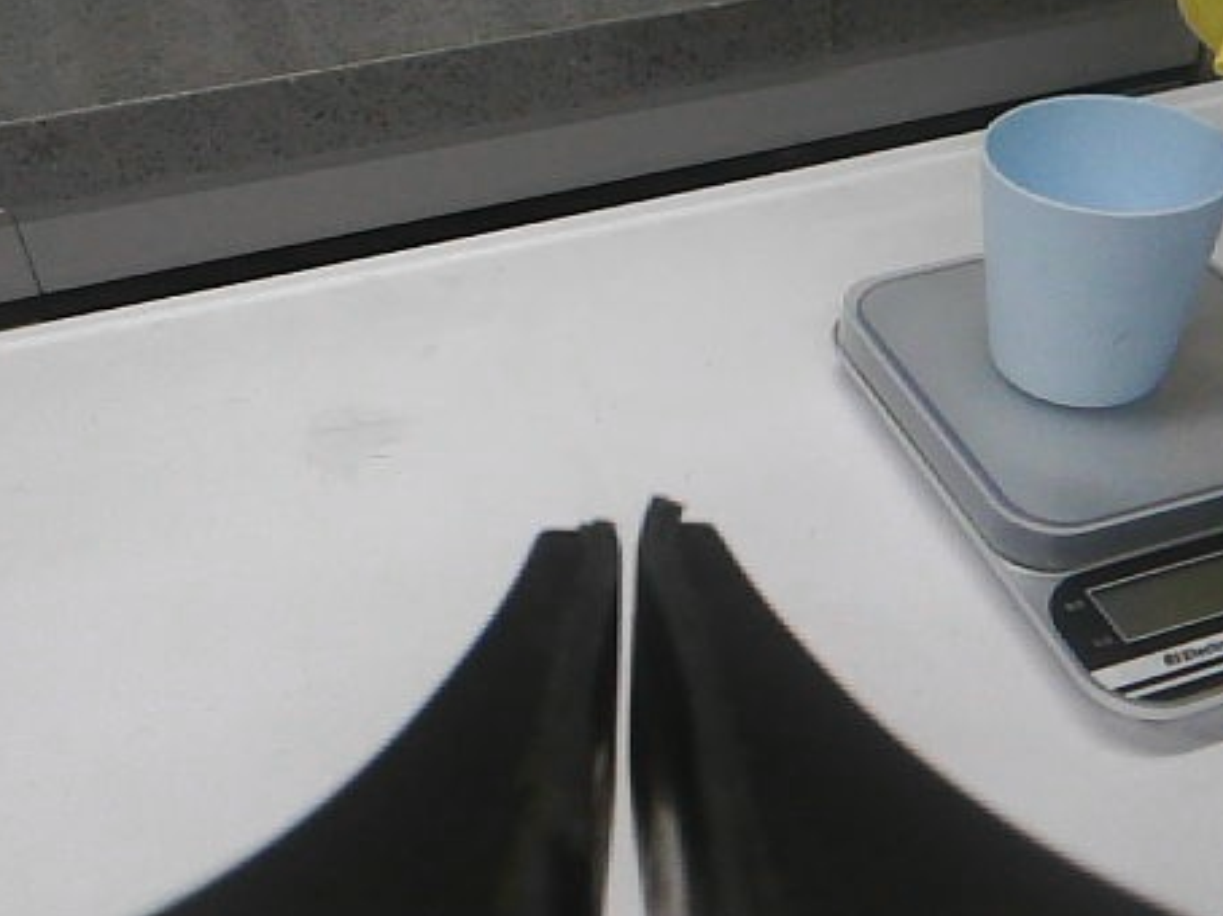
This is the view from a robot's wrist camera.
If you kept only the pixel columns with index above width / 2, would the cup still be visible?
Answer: Yes
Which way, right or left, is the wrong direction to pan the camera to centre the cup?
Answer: Left
